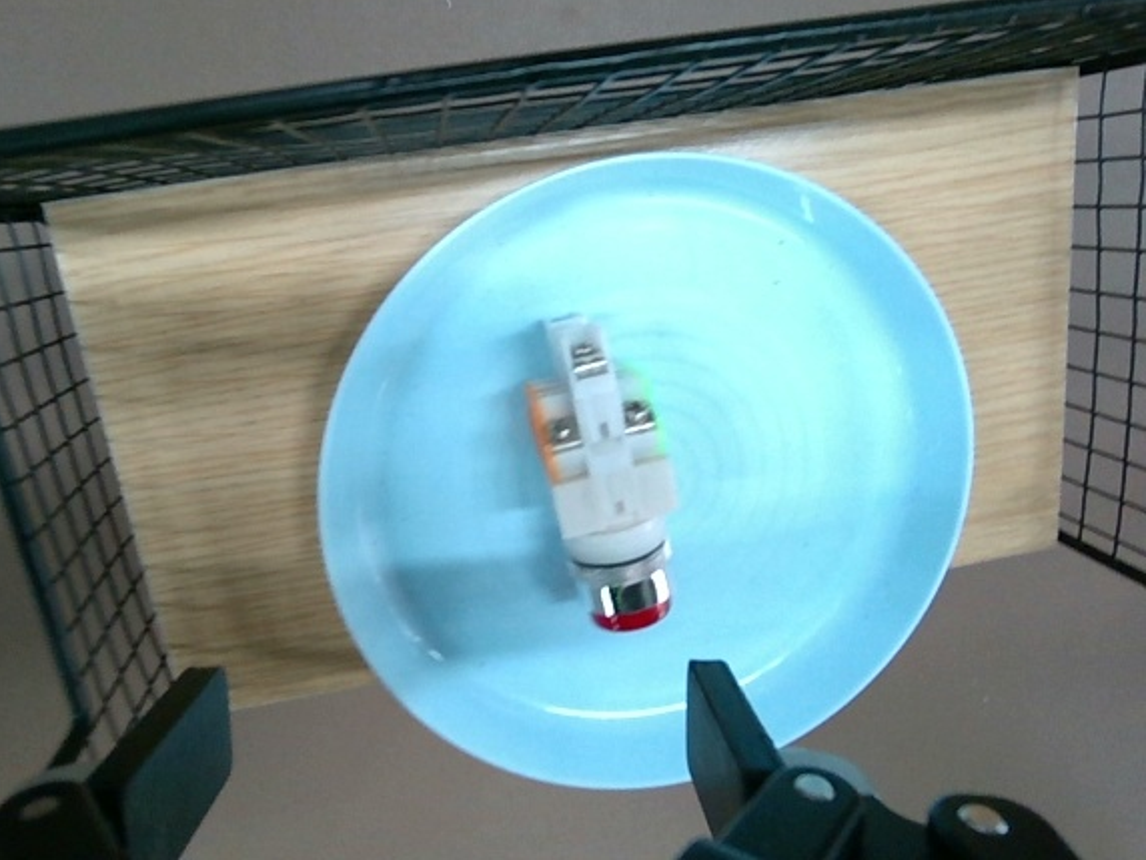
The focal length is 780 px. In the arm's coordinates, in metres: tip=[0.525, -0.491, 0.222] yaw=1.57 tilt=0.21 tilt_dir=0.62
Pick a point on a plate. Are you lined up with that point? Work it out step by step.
Plate: pixel (792, 339)
Where the gripper would land: (448, 551)
Offset right in the picture ≈ 0.102 m
Offset up in the picture ≈ 0.056 m
Picture right, in the arm's axes = (cos(yaw), sin(yaw)) = (cos(1.57), sin(1.57)) = (0.001, 1.000)
Picture up, in the arm's axes = (-sin(yaw), cos(yaw)) = (-1.000, 0.001)
Move = offset right × picture right + offset up × picture up = 0.102 × (0.001, 1.000) + 0.056 × (-1.000, 0.001) = (-0.056, 0.102) m
Target = tip + move = (0.525, -0.491) + (-0.056, 0.102) = (0.469, -0.389) m
Length of the move = √((-0.056)² + 0.102²) = 0.116 m
Lined up (within 0.02 m)? 0.116 ≥ 0.02, so no
